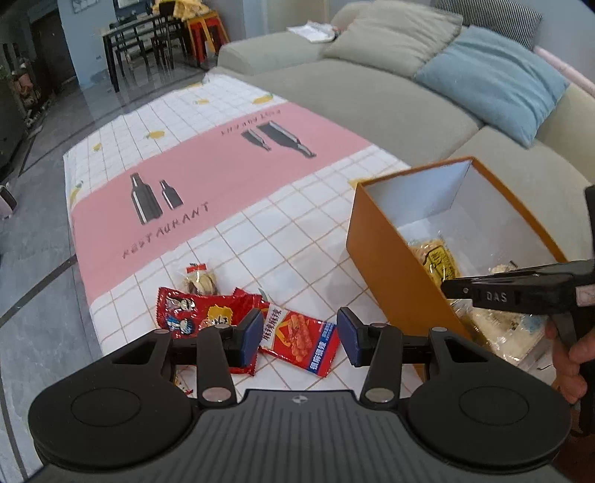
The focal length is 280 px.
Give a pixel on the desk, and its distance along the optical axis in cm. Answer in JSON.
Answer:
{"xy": [208, 178], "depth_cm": 48.3}

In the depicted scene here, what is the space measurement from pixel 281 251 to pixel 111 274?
0.892ft

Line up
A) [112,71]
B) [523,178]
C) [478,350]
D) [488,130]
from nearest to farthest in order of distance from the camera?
1. [478,350]
2. [523,178]
3. [488,130]
4. [112,71]

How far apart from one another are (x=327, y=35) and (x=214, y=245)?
1.187m

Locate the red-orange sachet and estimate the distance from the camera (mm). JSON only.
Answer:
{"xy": [303, 340], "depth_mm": 298}

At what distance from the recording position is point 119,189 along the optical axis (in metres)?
0.480

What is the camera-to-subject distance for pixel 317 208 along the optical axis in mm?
429

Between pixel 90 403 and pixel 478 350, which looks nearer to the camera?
pixel 90 403

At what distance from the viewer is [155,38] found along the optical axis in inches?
92.20

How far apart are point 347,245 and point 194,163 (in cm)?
35.3

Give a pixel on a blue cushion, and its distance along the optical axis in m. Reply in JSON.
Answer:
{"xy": [494, 82], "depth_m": 0.558}

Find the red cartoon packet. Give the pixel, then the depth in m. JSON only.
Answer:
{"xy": [190, 308], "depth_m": 0.285}

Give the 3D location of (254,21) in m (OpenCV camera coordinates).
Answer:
(-0.400, -2.059, 1.869)

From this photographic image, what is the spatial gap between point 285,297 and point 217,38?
2.886 meters

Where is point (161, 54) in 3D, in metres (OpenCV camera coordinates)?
(-1.768, -2.497, 2.586)

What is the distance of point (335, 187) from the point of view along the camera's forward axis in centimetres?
45.7

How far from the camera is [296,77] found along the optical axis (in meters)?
0.789

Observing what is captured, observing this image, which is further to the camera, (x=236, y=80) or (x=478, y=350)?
(x=236, y=80)

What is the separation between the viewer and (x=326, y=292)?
0.342 metres

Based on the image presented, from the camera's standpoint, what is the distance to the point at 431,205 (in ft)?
1.271

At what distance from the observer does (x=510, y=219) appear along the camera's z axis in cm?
30.4
